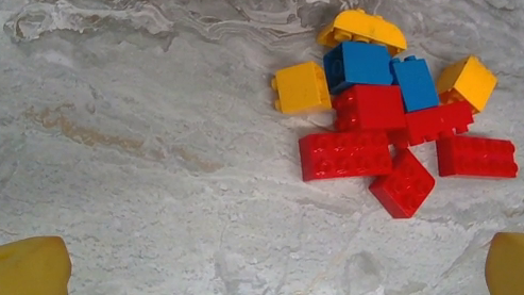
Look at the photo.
Query: To bring the blue brick near (353, 63) within the gripper's grasp, should the gripper travel toward the camera image's left side?
Result: no
Query: If each half of the frame held a separate inventory, which half's inventory, left or right, would be missing the blue brick near (353, 63)?
Result: left
